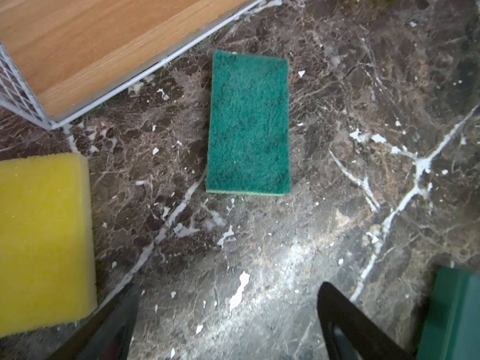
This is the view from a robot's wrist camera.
### The yellow sponge near x=34, y=250 — how far ahead of the fingertips along the approach axis? Answer in cm. Just the number.
5.0

### How do I get my jaws over to the dark green sponge near x=249, y=114? Need all three directions. Answer in cm. Just the number. Use signs: + is right and up and forward.
(+2.2, +5.3, +11.9)

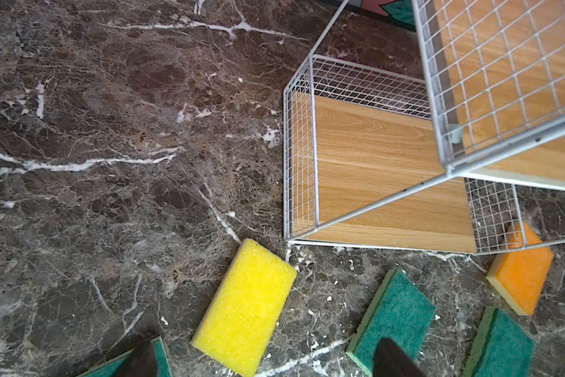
### The yellow sponge near x=238, y=324 — how far ahead of the fingertips along the approach axis? Answer in cm. Just the number.
17.2

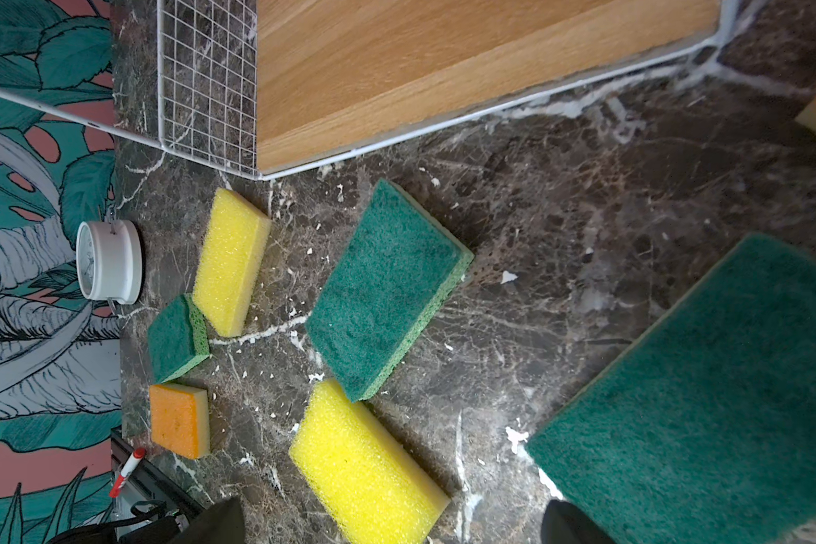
### The small orange sponge near x=179, y=403 — how far ahead of the fingertips along the approach axis? Answer in cm. Just the number.
25.7

